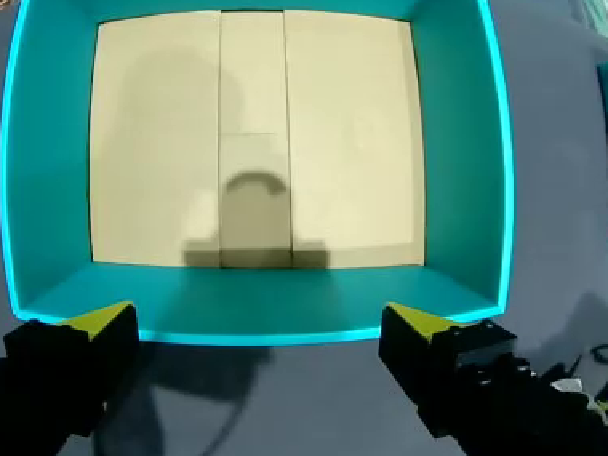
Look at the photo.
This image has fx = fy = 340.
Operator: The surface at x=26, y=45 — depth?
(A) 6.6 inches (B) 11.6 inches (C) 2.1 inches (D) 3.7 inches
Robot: (A) 6.6 inches
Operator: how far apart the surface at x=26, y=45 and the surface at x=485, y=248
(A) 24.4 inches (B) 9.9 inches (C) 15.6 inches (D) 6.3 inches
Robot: (C) 15.6 inches
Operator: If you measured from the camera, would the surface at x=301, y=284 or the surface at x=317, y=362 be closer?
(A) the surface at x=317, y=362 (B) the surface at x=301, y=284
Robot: (B) the surface at x=301, y=284
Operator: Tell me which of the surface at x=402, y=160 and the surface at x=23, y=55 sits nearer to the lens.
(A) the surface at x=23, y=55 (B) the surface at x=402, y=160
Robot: (A) the surface at x=23, y=55
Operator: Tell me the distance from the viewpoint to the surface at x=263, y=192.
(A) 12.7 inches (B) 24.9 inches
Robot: (A) 12.7 inches
